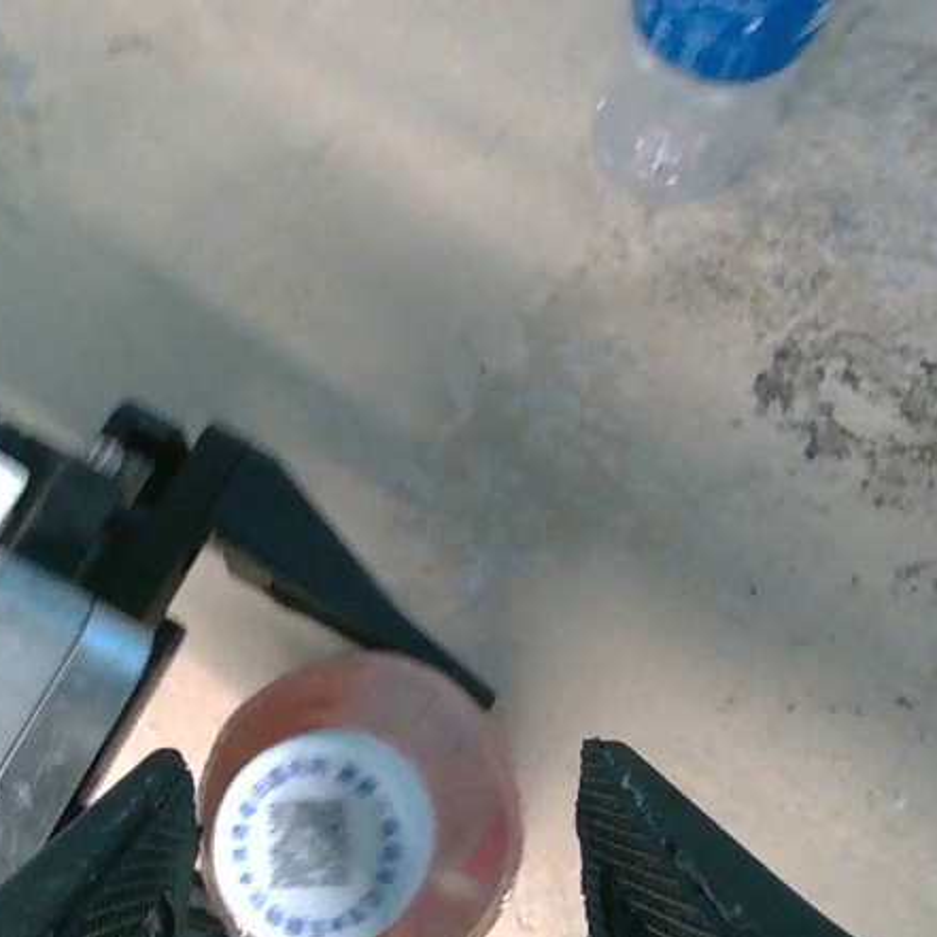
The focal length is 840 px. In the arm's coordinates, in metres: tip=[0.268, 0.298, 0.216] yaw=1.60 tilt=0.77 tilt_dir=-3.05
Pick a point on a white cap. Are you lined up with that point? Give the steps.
White cap: pixel (326, 827)
Going straight down, the gripper lands at: (399, 781)
Offset right in the image ≈ -0.010 m
Offset up in the image ≈ -0.006 m
Image right, in the arm's axes = (cos(yaw), sin(yaw)) = (cos(1.60), sin(1.60)) = (-0.029, 1.000)
Image up, in the arm's axes = (-sin(yaw), cos(yaw)) = (-1.000, -0.029)
Move = offset right × image right + offset up × image up = -0.010 × (-0.029, 1.000) + (-0.006) × (-1.000, -0.029) = (0.006, -0.010) m
Target = tip + move = (0.268, 0.298) + (0.006, -0.010) = (0.274, 0.288) m
Distance to move = √(0.006² + (-0.010)²) = 0.012 m
Lined up (within 0.02 m)? 0.012 < 0.02, so yes
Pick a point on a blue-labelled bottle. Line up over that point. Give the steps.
Blue-labelled bottle: pixel (700, 69)
Going straight down, the gripper lands at: (399, 781)
Offset right in the image ≈ 0.095 m
Offset up in the image ≈ 0.219 m
Image right, in the arm's axes = (cos(yaw), sin(yaw)) = (cos(1.60), sin(1.60)) = (-0.029, 1.000)
Image up, in the arm's axes = (-sin(yaw), cos(yaw)) = (-1.000, -0.029)
Move = offset right × image right + offset up × image up = 0.095 × (-0.029, 1.000) + 0.219 × (-1.000, -0.029) = (-0.222, 0.089) m
Target = tip + move = (0.268, 0.298) + (-0.222, 0.089) = (0.046, 0.387) m
Distance to move = √((-0.222)² + 0.089²) = 0.239 m
Lined up before the move (within 0.02 m)? 0.239 ≥ 0.02, so no
